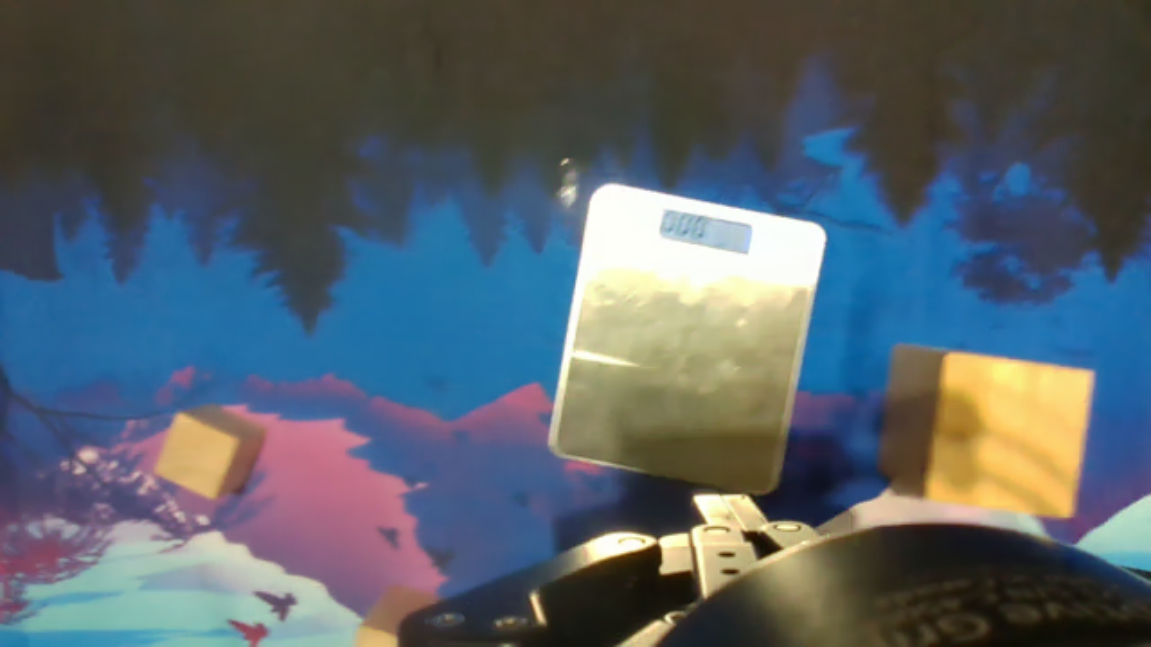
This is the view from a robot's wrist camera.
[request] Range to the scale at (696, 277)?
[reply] Maybe 14.5 inches.
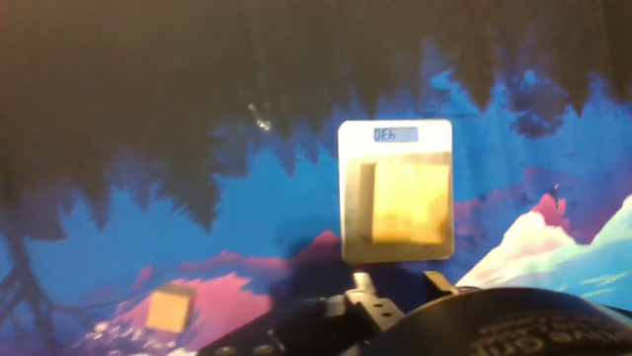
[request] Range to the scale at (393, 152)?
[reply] Maybe 16.1 inches.
